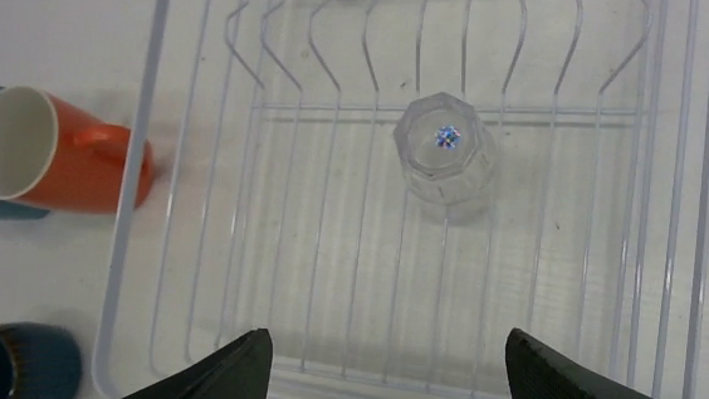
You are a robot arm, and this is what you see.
A crop window starts centred on the image; to move it farther from the dark blue mug at column 29, row 363, should it slide left or right?
right
If this image were displayed normally, would the dark blue mug at column 29, row 363 show up on the left or right half?
left
